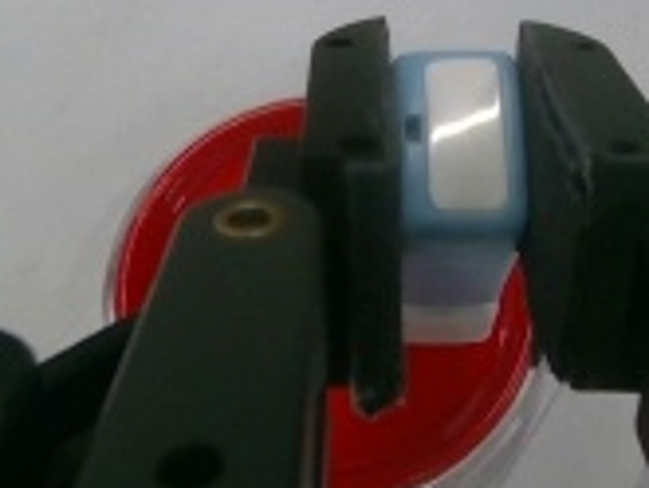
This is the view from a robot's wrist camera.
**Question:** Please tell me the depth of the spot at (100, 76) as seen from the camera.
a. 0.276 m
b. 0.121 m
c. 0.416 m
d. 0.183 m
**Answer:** d.

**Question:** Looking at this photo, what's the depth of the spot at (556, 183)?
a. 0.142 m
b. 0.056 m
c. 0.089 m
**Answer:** c.

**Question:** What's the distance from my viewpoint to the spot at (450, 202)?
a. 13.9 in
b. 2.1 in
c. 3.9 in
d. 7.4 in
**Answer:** c.

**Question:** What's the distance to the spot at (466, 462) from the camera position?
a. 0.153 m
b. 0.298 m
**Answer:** a.

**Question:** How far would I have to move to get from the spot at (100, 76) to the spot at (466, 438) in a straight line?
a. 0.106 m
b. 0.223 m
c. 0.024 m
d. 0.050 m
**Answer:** a.

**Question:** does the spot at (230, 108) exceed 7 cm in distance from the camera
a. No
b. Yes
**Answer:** b.

